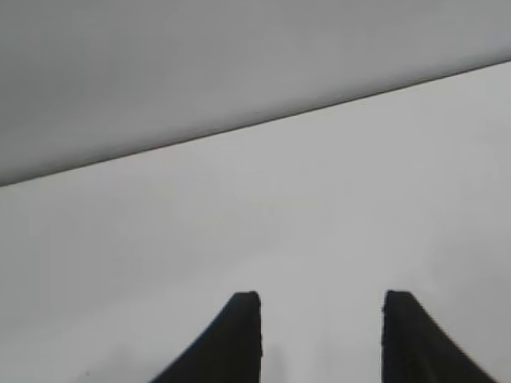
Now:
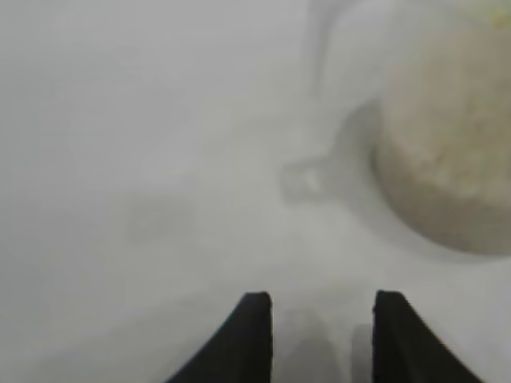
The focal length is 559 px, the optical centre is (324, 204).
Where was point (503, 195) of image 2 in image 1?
out of view
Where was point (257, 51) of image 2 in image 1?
out of view
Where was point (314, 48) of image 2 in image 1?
out of view
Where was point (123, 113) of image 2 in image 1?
out of view
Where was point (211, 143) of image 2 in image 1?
out of view
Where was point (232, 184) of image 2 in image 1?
out of view
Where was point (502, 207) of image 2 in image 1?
out of view
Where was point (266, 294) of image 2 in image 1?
on the gripper
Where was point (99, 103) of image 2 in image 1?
out of view
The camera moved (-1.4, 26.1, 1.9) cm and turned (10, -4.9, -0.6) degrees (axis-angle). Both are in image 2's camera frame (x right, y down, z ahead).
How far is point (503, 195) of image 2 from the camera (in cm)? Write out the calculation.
In image 1: out of view, so can't triangulate
Depth by eye ≈ 13.7 cm
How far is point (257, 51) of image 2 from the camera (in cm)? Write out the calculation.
In image 1: out of view, so can't triangulate
Depth by eye ≈ 20.8 cm
